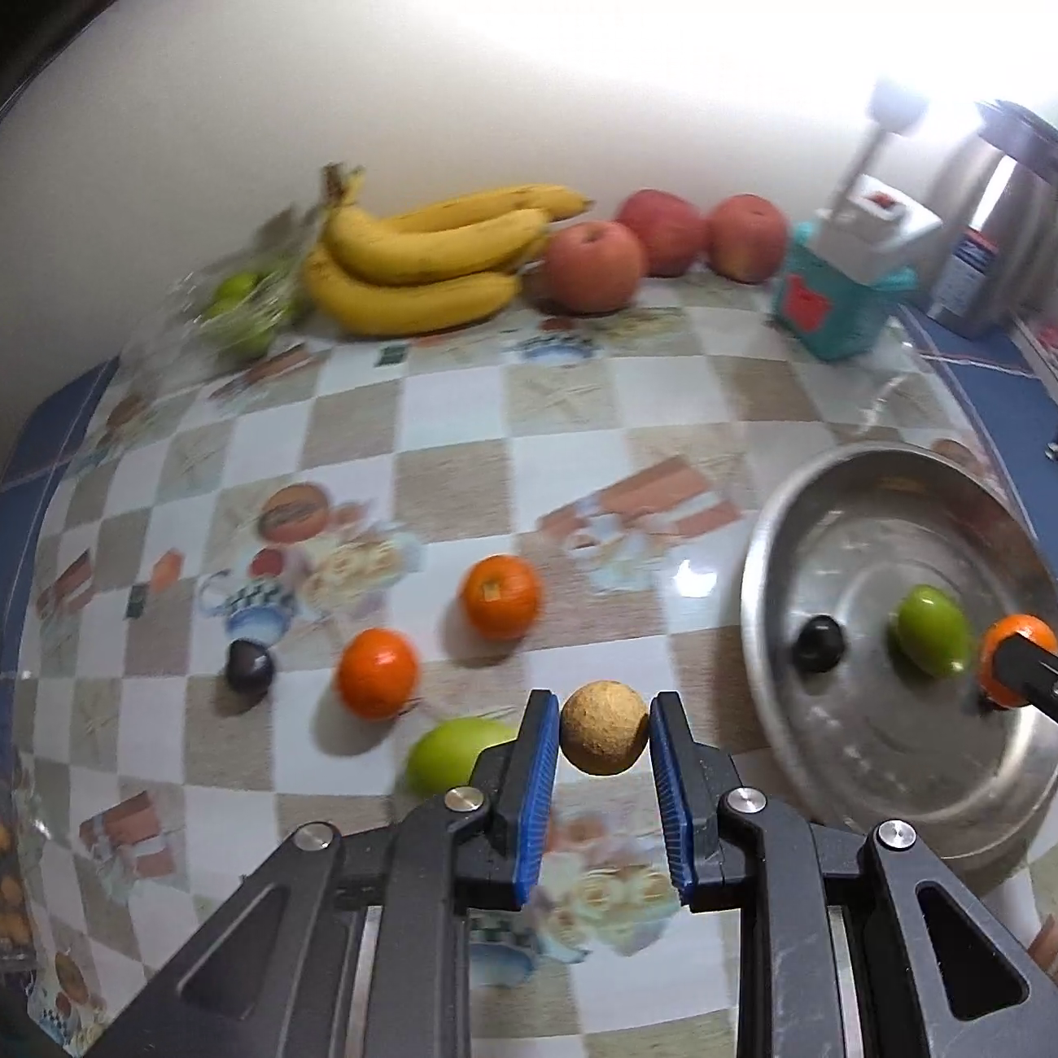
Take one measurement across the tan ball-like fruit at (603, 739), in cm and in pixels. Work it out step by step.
Real size ≈ 2.5 cm
Edge pixels: (602, 776), (606, 679)
Size in the image = √((606 - 602)² + (776 - 679)²) = 97 px
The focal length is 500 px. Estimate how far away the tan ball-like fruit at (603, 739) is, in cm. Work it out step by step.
Depth = focal length · real size / size in the image = 500 · 2.5 / 97 = 12.9 cm
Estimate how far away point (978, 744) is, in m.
0.209
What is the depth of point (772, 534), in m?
0.221
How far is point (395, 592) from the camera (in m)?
0.235
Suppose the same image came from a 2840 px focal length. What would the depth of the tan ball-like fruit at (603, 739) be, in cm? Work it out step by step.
Depth = focal length · real size / size in the image = 2840 · 2.5 / 97 = 73.2 cm
